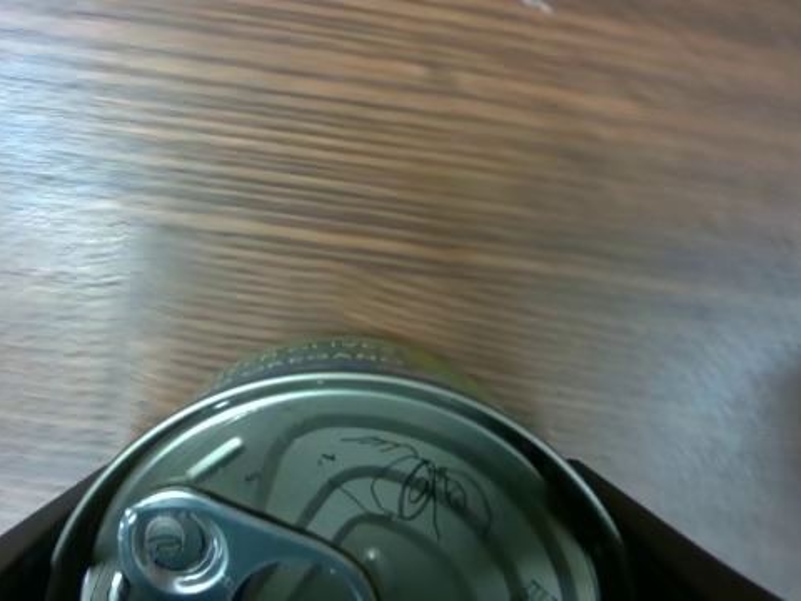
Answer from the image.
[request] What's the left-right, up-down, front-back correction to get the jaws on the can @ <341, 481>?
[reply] Right by 0.1 centimetres / up by 1.4 centimetres / back by 1.2 centimetres.
